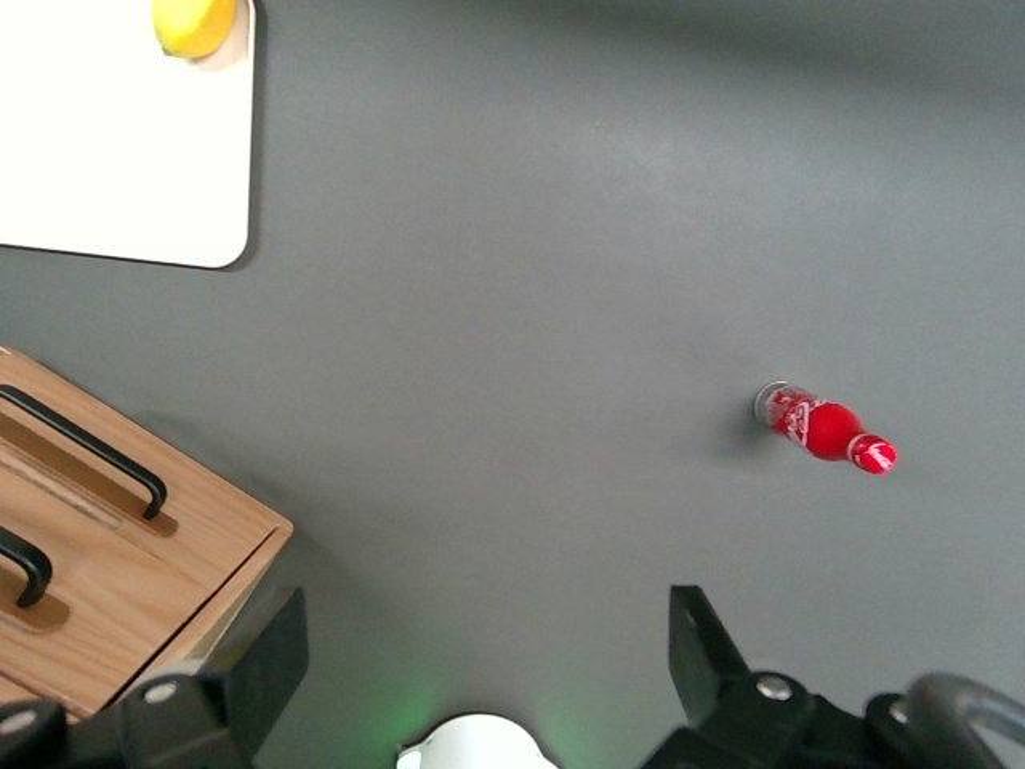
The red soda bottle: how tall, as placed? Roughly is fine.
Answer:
The red soda bottle stands 184 mm high.
